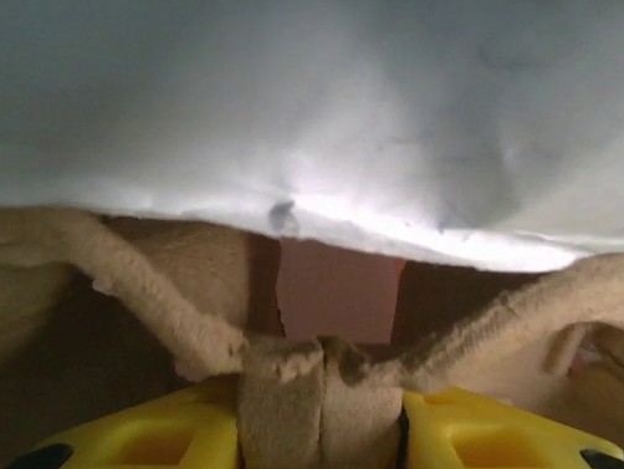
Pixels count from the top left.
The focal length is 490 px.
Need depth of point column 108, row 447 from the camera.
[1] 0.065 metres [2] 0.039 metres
[1] 0.065 metres
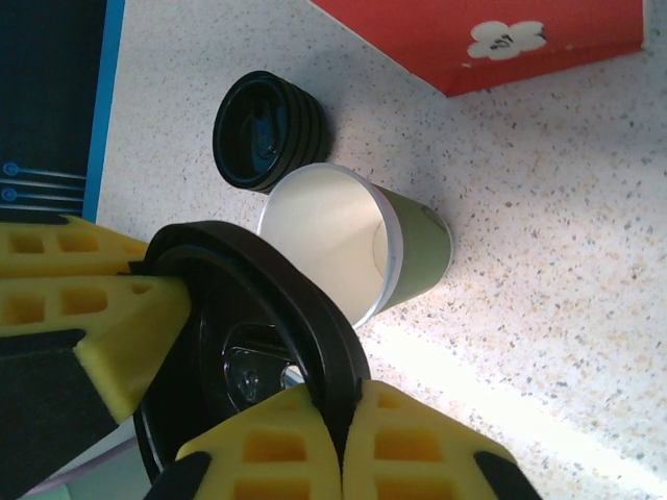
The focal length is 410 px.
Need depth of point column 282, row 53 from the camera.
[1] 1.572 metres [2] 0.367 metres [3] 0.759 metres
[2] 0.367 metres
